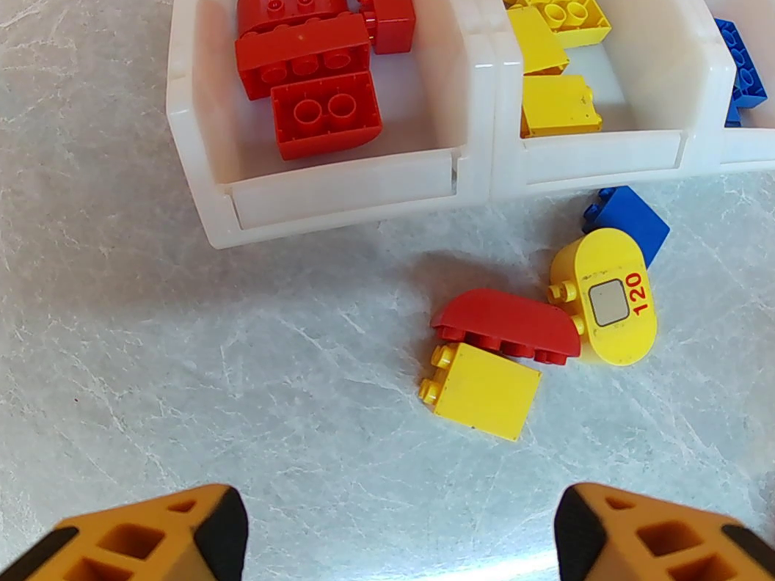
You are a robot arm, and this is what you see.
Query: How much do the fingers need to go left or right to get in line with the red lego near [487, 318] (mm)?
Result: 50 mm to the right
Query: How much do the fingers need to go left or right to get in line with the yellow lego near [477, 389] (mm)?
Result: 45 mm to the right
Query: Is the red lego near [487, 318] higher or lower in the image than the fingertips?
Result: Higher
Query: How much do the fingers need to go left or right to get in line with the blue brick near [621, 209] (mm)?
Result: 129 mm to the right
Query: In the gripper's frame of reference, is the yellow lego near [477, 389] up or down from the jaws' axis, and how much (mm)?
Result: 52 mm down
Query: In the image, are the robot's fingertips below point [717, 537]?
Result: No
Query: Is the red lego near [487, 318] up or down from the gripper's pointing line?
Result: Down
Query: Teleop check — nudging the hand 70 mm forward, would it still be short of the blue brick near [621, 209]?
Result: Yes
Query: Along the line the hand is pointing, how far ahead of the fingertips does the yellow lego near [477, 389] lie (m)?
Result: 0.086 m
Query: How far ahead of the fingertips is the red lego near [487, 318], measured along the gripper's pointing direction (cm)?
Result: 10.3 cm
